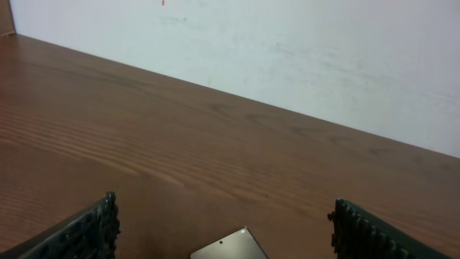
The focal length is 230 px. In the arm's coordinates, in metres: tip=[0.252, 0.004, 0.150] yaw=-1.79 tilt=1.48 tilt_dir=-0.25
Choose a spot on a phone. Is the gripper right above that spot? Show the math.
Phone: at (237, 247)
Where the gripper would land: below the picture
Offset right in the picture: about 0.050 m
Offset up in the picture: about 0.085 m
Picture right, in the arm's axes = (cos(yaw), sin(yaw)) = (cos(-1.79), sin(-1.79)) = (-0.217, -0.976)
Picture up, in the arm's axes = (-sin(yaw), cos(yaw)) = (0.976, -0.217)
Move = offset right * picture right + offset up * picture up = 0.050 * (-0.217, -0.976) + 0.085 * (0.976, -0.217) = (0.072, -0.067) m
New position = tip + move = (0.252, 0.004) + (0.072, -0.067) = (0.324, -0.063) m
Length of the move = sqrt(0.072^2 + (-0.067)^2) = 0.098 m
Lined up (within 0.02 m)? 0.098 >= 0.02, so no
